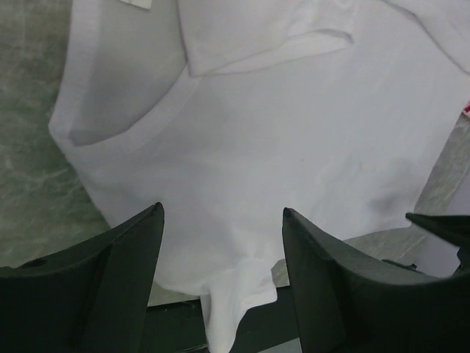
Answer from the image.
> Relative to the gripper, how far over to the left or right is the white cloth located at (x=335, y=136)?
Best guess: 116 mm to the right.
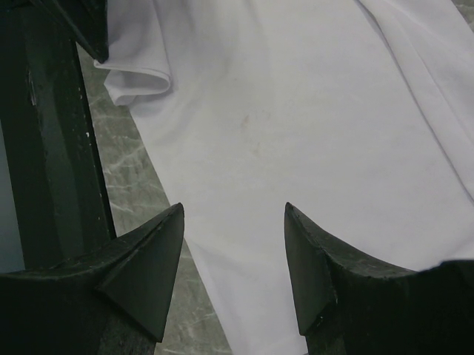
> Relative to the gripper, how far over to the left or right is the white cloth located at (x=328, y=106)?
Best guess: 95 mm to the right.
